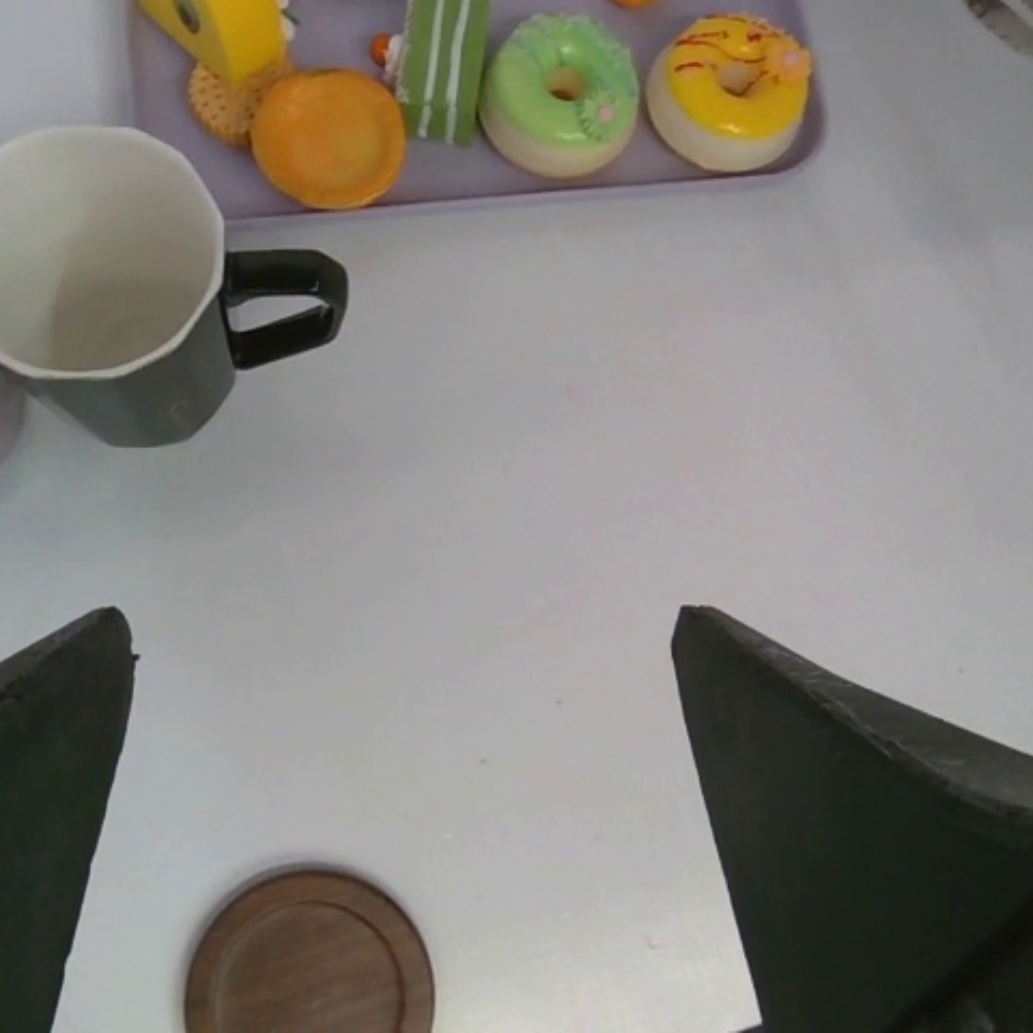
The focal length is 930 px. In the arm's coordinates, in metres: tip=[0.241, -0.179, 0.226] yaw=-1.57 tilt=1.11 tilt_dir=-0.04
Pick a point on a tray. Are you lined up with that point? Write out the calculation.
Tray: pixel (457, 177)
Where the gripper would land if it went straight down: (368, 693)
Offset right in the picture: about 0.038 m
Offset up in the picture: about 0.221 m
Picture right, in the arm's axes = (cos(yaw), sin(yaw)) = (cos(-1.57), sin(-1.57)) = (0.001, -1.000)
Picture up, in the arm's axes = (-sin(yaw), cos(yaw)) = (1.000, 0.001)
Move = offset right * picture right + offset up * picture up = 0.038 * (0.001, -1.000) + 0.221 * (1.000, 0.001) = (0.221, -0.038) m
New position = tip + move = (0.241, -0.179) + (0.221, -0.038) = (0.462, -0.217) m
Distance to move = sqrt(0.221^2 + (-0.038)^2) = 0.224 m
Lined up (within 0.02 m)? 0.224 >= 0.02, so no
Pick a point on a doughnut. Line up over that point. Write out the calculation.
Doughnut: pixel (558, 108)
Where the gripper would land if it went straight down: (368, 693)
Offset right in the picture: about 0.078 m
Offset up in the picture: about 0.237 m
Picture right, in the arm's axes = (cos(yaw), sin(yaw)) = (cos(-1.57), sin(-1.57)) = (0.001, -1.000)
Picture up, in the arm's axes = (-sin(yaw), cos(yaw)) = (1.000, 0.001)
Move = offset right * picture right + offset up * picture up = 0.078 * (0.001, -1.000) + 0.237 * (1.000, 0.001) = (0.237, -0.078) m
New position = tip + move = (0.241, -0.179) + (0.237, -0.078) = (0.478, -0.257) m
Distance to move = sqrt(0.237^2 + (-0.078)^2) = 0.250 m
Lined up already (within 0.02 m)? 0.250 >= 0.02, so no
